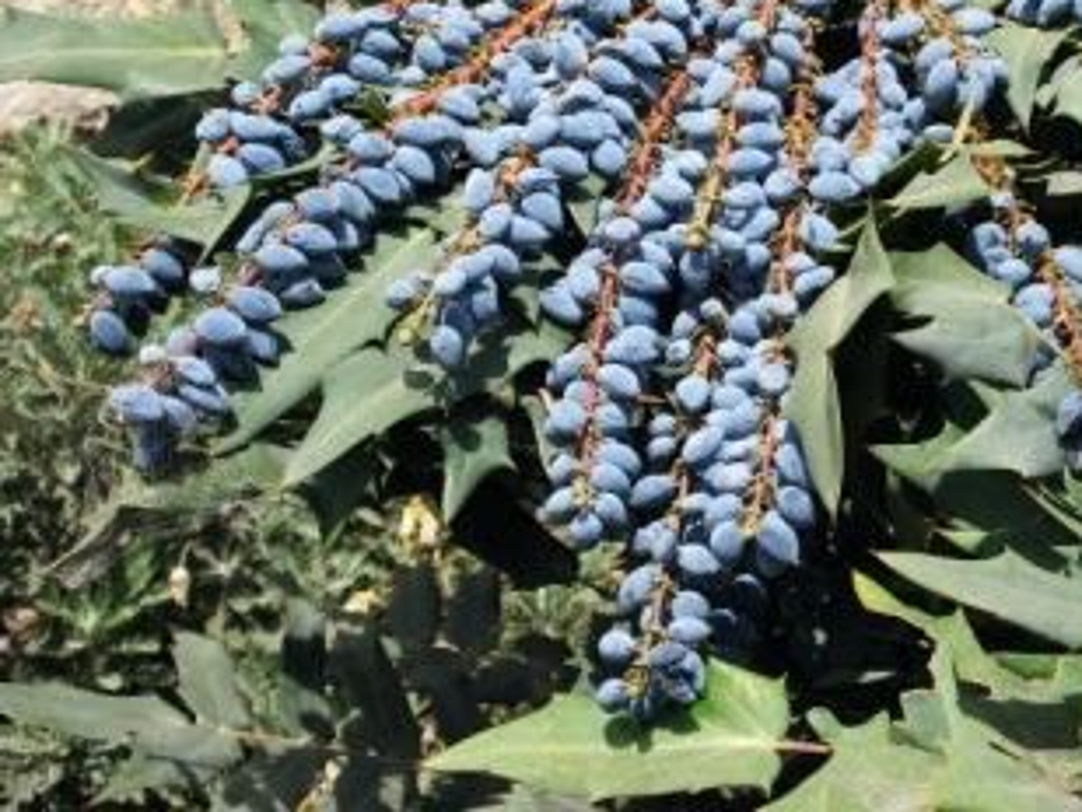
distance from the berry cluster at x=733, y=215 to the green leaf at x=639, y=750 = 0.152 m
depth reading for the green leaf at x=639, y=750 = 0.869 m
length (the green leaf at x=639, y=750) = 0.101 m
